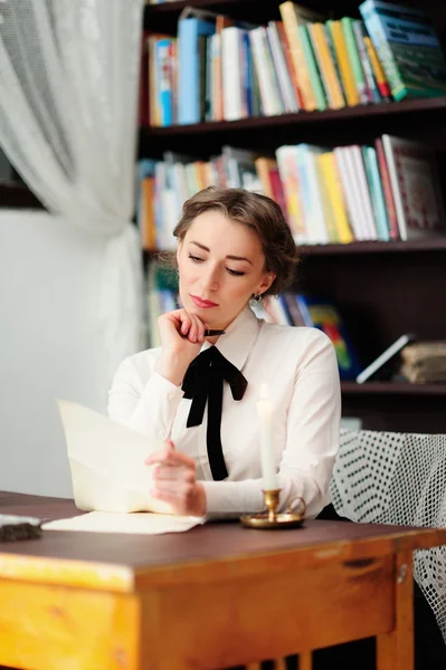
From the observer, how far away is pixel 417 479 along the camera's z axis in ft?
7.26

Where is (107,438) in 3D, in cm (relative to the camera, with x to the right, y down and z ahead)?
(-17, 15, 161)

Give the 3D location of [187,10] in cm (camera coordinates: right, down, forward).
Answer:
(-11, -99, 335)

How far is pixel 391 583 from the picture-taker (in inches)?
58.6

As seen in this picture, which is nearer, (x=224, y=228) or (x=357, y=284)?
(x=224, y=228)

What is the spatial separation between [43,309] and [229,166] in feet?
2.31

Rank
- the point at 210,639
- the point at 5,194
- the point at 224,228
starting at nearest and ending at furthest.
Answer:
the point at 210,639 < the point at 224,228 < the point at 5,194

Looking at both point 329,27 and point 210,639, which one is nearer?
point 210,639

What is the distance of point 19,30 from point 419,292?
137 cm

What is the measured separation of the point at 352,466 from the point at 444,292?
3.50 feet

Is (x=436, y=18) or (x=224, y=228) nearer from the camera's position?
(x=224, y=228)

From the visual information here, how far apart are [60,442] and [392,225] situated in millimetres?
1136

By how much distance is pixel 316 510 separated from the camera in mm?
1810

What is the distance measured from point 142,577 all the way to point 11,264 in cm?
201

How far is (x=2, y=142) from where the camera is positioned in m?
2.94

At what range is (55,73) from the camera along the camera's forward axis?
307 centimetres

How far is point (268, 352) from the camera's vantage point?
204cm

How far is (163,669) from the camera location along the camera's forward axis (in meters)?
1.17

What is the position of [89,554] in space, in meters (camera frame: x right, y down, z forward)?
(-0.15, 0.25, 1.25)

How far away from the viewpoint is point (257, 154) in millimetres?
3389

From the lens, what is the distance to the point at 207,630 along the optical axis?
4.04 feet

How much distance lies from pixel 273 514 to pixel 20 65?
1.88 meters

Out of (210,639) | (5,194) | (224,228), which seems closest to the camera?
(210,639)
